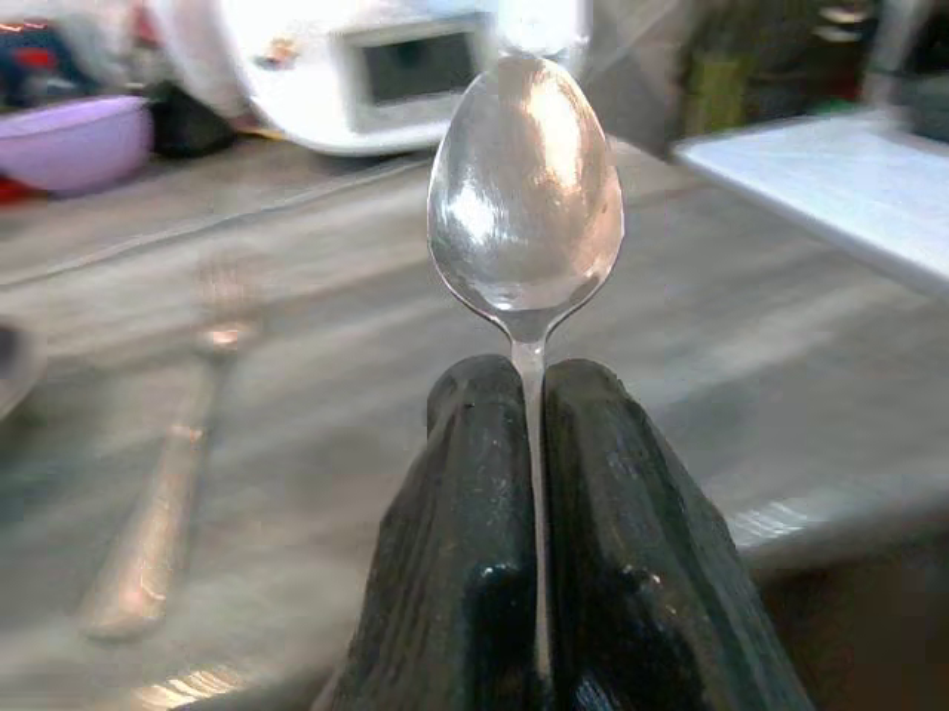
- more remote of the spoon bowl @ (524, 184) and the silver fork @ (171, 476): The silver fork.
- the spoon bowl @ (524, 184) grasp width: 1.6 inches.
